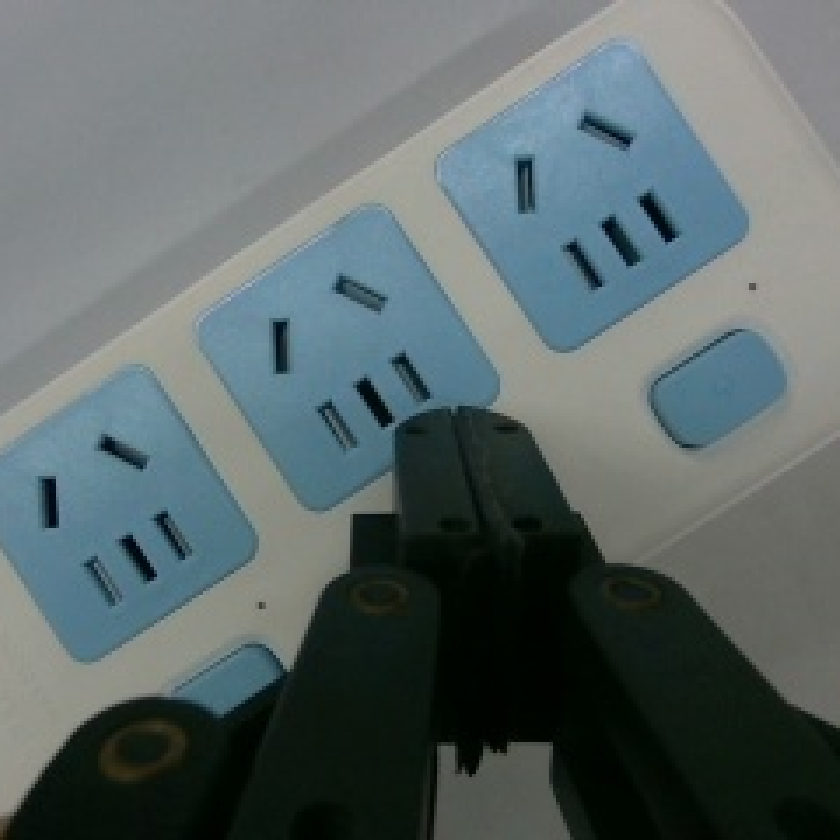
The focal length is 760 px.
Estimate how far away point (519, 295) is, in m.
0.11
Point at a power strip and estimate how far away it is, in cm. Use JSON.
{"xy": [603, 267], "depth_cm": 10.9}
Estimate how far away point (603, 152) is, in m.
0.11
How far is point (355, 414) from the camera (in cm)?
11.1
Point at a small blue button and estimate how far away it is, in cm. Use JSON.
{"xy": [726, 383], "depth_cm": 10.7}
